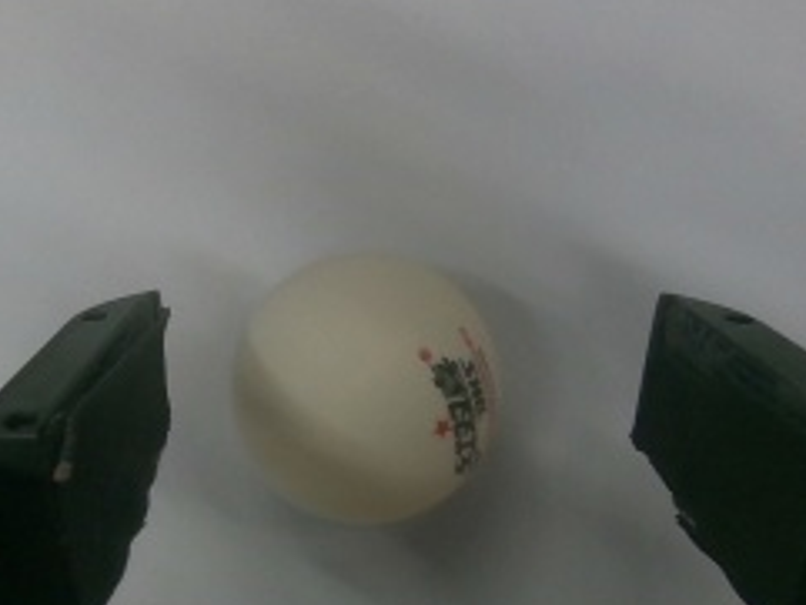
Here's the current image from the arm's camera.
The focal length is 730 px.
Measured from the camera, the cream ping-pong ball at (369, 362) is 0.093 meters away.
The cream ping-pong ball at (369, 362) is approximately 0.036 meters in width.
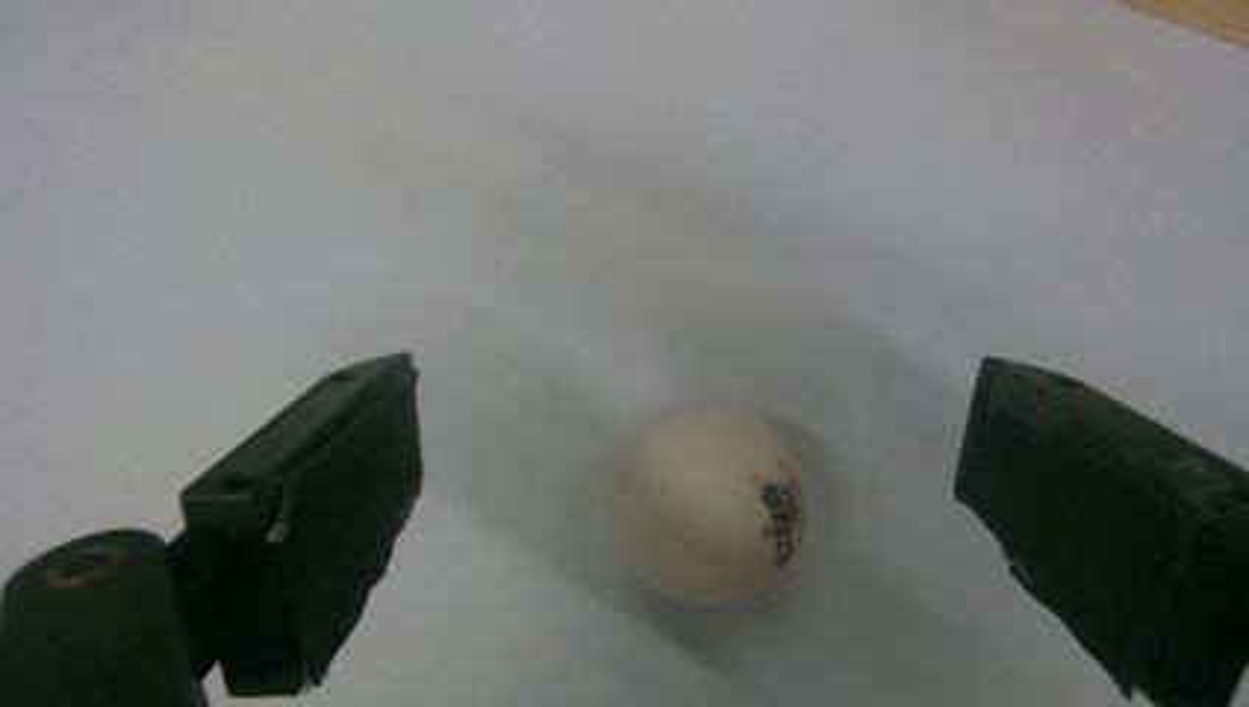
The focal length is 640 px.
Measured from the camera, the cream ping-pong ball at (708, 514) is 0.116 meters away.
